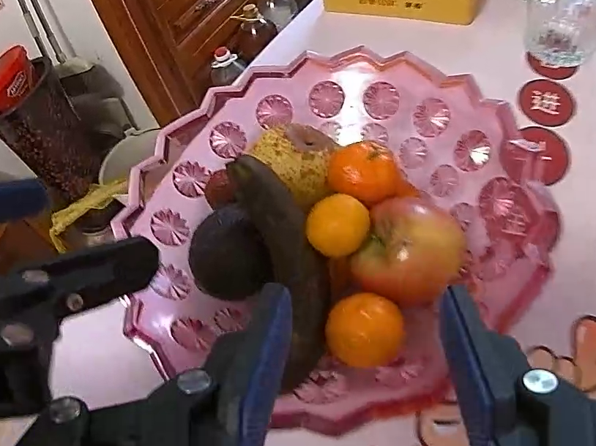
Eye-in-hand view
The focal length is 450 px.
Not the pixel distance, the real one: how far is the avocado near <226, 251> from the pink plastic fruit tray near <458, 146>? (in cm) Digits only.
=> 17.1
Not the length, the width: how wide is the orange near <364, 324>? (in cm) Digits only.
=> 4.0
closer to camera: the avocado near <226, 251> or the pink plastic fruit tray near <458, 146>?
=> avocado
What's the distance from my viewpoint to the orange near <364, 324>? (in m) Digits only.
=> 0.218
